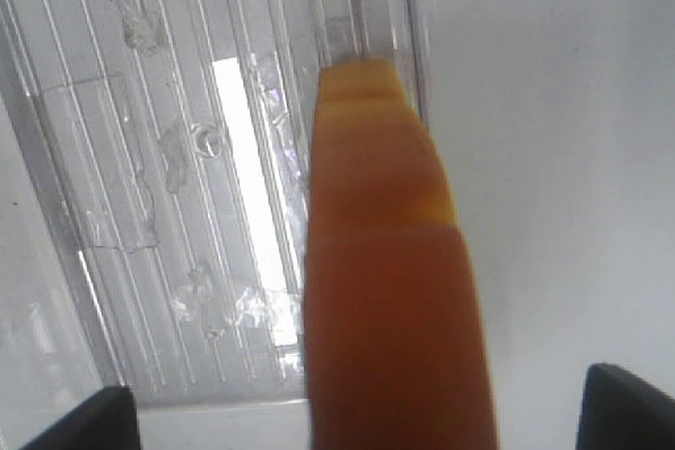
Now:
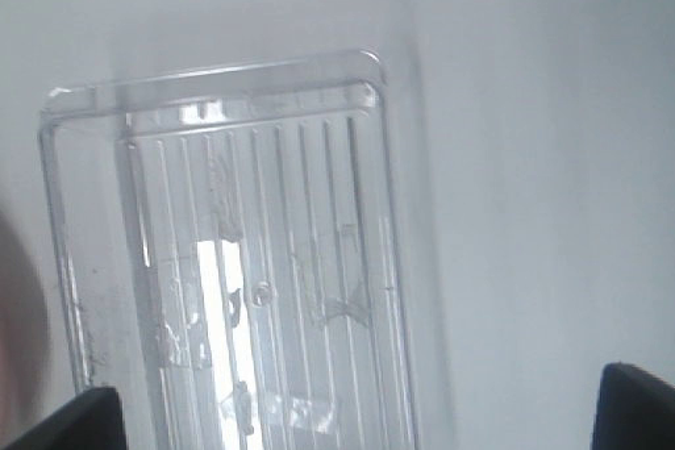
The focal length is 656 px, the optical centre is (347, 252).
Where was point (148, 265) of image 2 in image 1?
[29, 94]
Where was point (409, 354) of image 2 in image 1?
hidden
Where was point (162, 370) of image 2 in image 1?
[81, 252]
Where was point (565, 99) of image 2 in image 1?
out of view
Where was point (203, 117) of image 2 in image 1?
out of view
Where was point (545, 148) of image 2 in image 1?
out of view
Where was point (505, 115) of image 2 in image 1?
out of view
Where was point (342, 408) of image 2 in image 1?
hidden
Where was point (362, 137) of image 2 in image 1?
out of view
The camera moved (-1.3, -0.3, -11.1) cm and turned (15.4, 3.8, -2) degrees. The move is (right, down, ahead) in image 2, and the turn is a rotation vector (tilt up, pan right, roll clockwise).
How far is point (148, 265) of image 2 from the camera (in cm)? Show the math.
Match in image 1: (29, 94)
Lens distortion: small
Corrected for the turn = (29, 94) rotated by (-15.4, -3.8, 2) degrees = (-13, 259)
Disparity in x = -13 − 148 = -161 px
Pixels from centre = -13 − 347 = -360 px
Depth = (focal length × move right − pixels from centre × move ahead) / disparity = (656 × (-1.3) − (-360) × (-11.1)) / (-161) = (-852.8 − 3996) / (-161) = -4848.8 / (-161) = 30.1 cm
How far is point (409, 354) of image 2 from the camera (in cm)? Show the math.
Match in image 1: hidden, so can't triangulate
Estimated depth ≈ 30.1 cm
